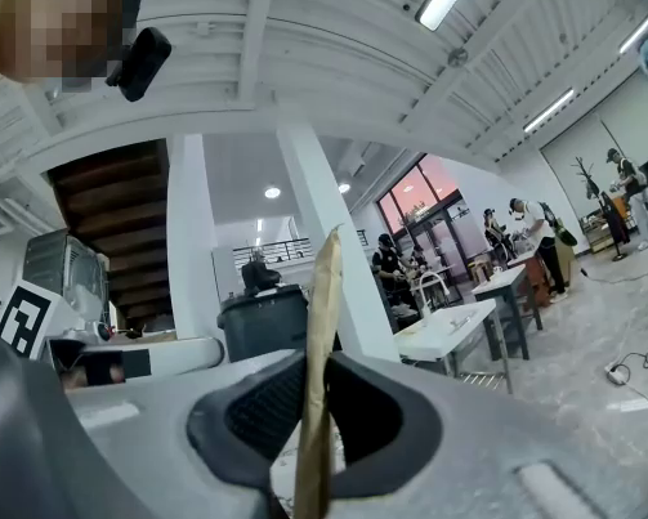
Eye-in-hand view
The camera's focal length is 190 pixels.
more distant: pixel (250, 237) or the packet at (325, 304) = pixel (250, 237)
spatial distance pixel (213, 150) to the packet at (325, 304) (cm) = 545
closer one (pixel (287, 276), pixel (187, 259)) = pixel (187, 259)
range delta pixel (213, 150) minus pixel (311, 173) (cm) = 281
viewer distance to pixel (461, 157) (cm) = 282
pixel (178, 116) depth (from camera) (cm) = 101
